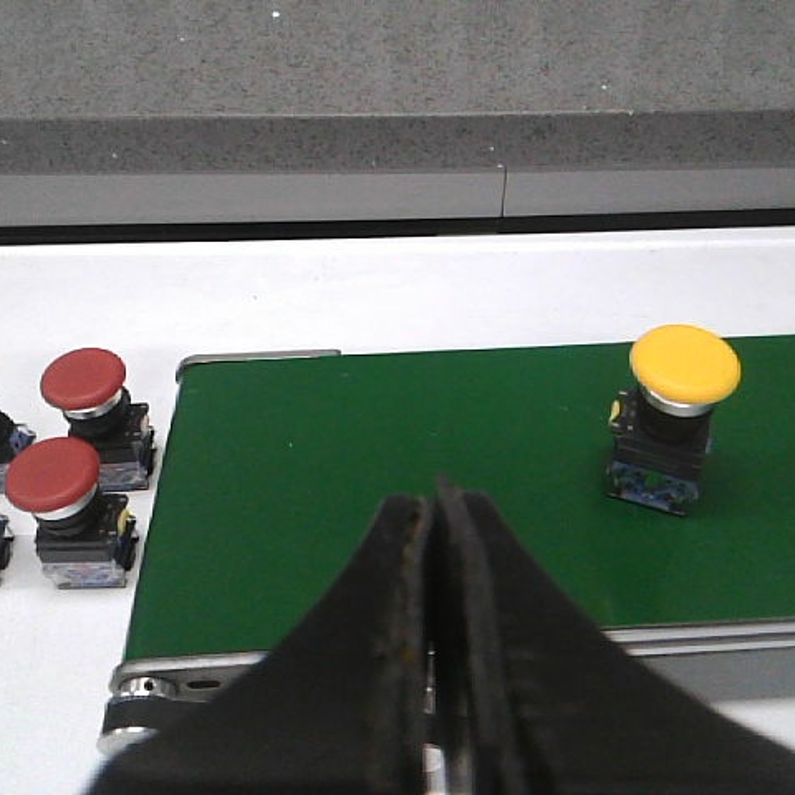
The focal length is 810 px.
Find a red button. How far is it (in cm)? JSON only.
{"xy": [83, 380], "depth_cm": 37.7}
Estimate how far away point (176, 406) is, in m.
0.378
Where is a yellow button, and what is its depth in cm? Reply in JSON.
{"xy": [683, 363], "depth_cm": 30.2}
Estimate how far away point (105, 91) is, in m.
0.524
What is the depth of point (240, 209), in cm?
56.5
